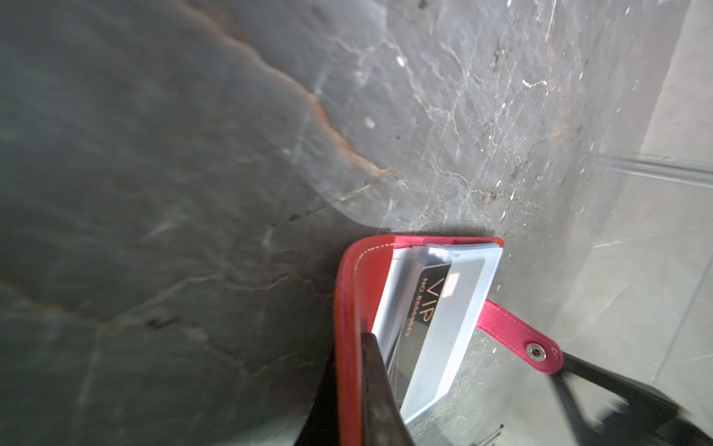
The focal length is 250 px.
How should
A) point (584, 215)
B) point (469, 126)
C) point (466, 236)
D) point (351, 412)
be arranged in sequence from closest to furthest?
point (351, 412) < point (469, 126) < point (466, 236) < point (584, 215)

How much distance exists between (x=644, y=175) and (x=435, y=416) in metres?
0.856

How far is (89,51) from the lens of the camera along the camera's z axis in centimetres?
3.7

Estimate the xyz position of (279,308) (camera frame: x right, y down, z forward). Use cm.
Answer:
(-2.2, 2.6, 7.3)

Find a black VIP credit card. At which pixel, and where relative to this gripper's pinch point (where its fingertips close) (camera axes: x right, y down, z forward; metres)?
[432, 305], offset (0.034, -0.012, 0.016)

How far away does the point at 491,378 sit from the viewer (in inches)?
12.39

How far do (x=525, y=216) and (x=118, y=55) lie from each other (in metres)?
0.227

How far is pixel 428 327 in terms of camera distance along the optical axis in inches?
4.52

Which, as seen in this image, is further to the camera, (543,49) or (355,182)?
(543,49)

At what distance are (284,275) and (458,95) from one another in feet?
0.279

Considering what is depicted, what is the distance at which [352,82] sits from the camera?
0.065m

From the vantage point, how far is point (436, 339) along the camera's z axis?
0.123 meters

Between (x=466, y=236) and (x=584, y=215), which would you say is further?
(x=584, y=215)

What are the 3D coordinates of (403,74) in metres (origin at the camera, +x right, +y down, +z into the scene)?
(0.014, -0.038, 0.074)

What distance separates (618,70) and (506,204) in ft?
0.659

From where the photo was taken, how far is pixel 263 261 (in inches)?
2.56

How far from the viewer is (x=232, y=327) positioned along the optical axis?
0.065 metres

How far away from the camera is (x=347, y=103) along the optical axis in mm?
66
